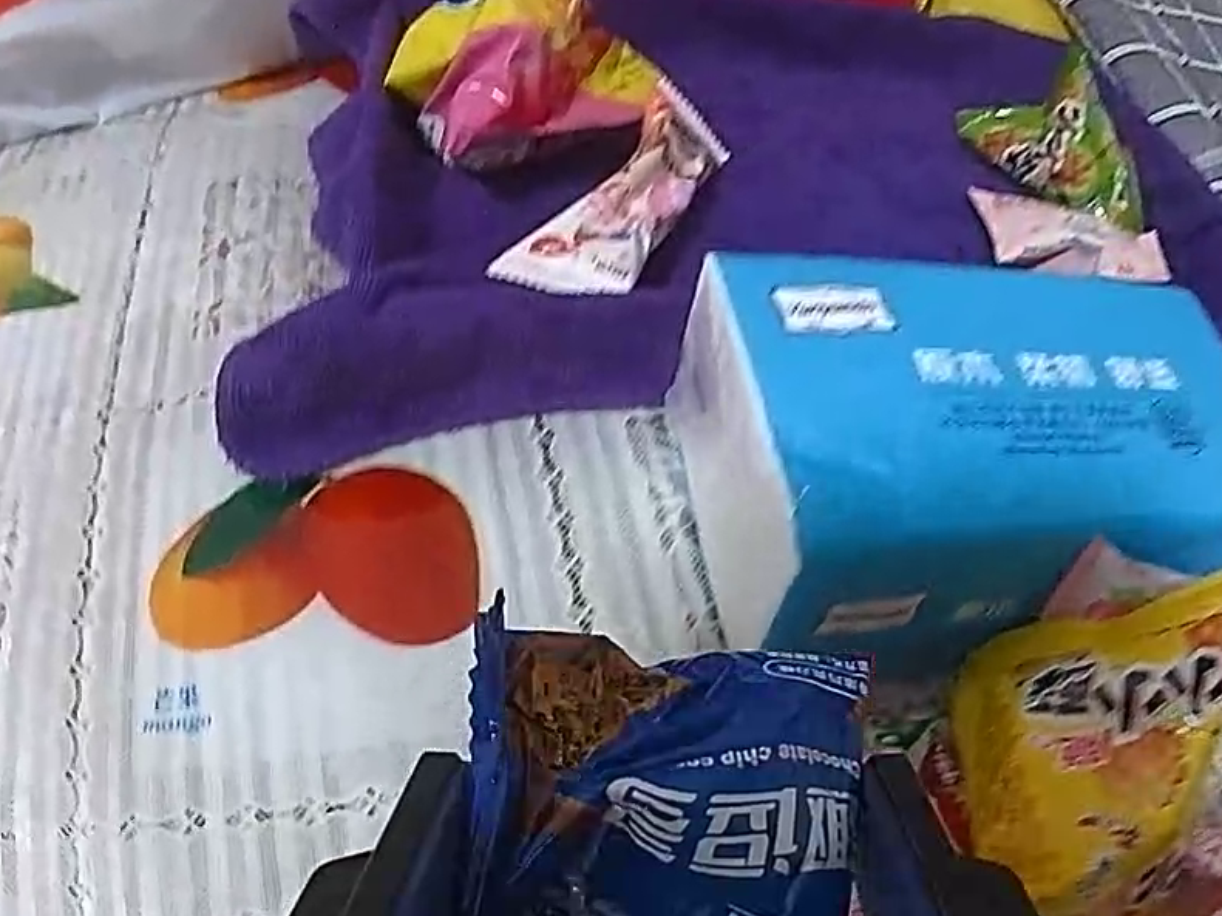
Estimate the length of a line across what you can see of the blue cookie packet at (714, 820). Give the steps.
Physical size ≈ 4.6 cm
Edges: (469, 800), (856, 833)
Size in the image = √((856 - 469)² + (833 - 800)²) = 388 px
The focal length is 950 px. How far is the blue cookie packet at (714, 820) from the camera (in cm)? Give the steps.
Distance from the camera = focal length · physical size / size in the image = 950 · 4.6 / 388 = 11.3 cm
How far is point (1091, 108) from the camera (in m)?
0.324
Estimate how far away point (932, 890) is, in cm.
8.7
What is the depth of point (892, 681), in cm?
21.9
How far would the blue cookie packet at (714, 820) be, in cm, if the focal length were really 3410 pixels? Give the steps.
Distance from the camera = focal length · physical size / size in the image = 3410 · 4.6 / 388 = 40.4 cm
